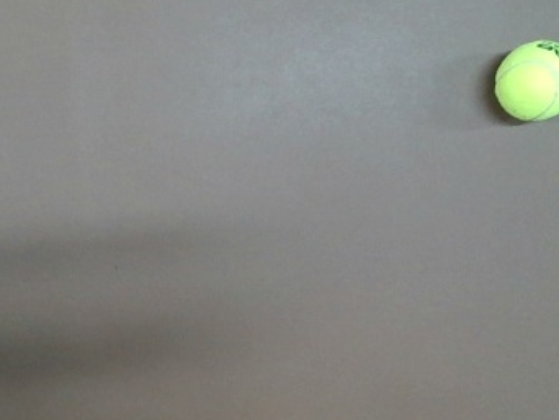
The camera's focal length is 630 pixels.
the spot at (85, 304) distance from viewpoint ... 60.6 centimeters
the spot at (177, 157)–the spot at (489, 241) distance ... 30.9 centimeters
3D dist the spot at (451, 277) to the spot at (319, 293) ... 12.9 centimeters
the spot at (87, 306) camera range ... 60.6 centimeters
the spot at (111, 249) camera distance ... 60.2 centimeters
